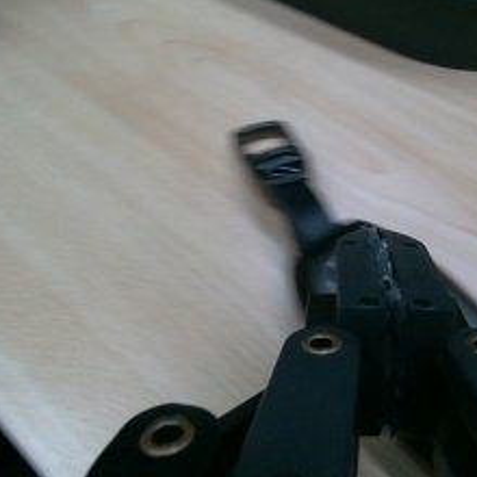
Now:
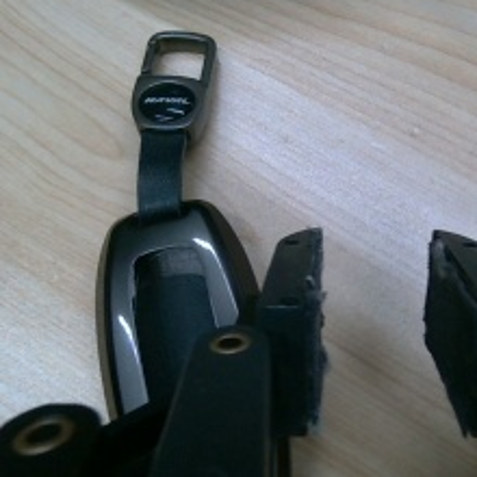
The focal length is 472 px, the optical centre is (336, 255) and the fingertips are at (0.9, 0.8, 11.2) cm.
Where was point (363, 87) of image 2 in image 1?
out of view
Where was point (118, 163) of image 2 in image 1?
[381, 175]
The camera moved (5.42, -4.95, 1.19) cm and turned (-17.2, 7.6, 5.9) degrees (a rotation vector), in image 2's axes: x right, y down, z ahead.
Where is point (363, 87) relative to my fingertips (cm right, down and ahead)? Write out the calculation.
In image 1: out of view, so can't triangulate
Depth by eye: about 15.4 cm
Right of the camera = (x - centre x) * depth / focal length = (363 - 336) * 15.4 / 472 = 0.9 cm
Down from the camera = (y - centre y) * depth / focal length = (87 - 255) * 15.4 / 472 = -5.5 cm
Offset = (right, down, depth) - fingertips = (0.9, -5.5, 15.4) - (0.9, 0.8, 11.2) = (0.0, -6.3, 4.2) cm
Would the fingertips close on that exact spot? no
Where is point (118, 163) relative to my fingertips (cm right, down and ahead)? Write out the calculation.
In image 1: (381, 175)
Lens distortion: small
With the camera's turn undone = (381, 175) rotated by (17.2, -7.6, -5.9) degrees = (302, 15)
Shift in x = 302 - 118 = 184 px
Pixels from centre = 302 - 336 = -34 px
Depth = (focal length * move right - pixels from centre * move ahead) / shift = (472 * 5.42 - (-34) * 1.19) / 184 = (2558.24 - (-40.46)) / 184 = 2598.7 / 184 = 14.1 cm
Right of the camera = (x - centre x) * depth / focal length = (118 - 336) * 14.1 / 472 = -6.5 cm
Down from the camera = (y - centre y) * depth / focal length = (163 - 255) * 14.1 / 472 = -2.7 cm
Offset = (right, down, depth) - fingertips = (-6.5, -2.7, 14.1) - (0.9, 0.8, 11.2) = (-7.4, -3.5, 2.9) cm
Would the fingertips close on that exact spot? no
